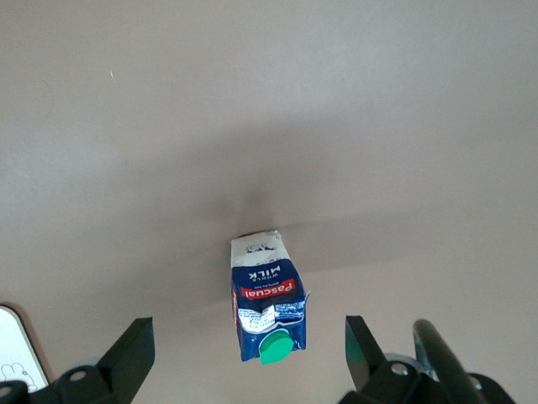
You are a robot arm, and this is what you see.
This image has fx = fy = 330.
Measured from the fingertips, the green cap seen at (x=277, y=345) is 172 millimeters away.
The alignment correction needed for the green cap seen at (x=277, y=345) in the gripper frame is 19 millimeters to the right and 95 millimeters down.
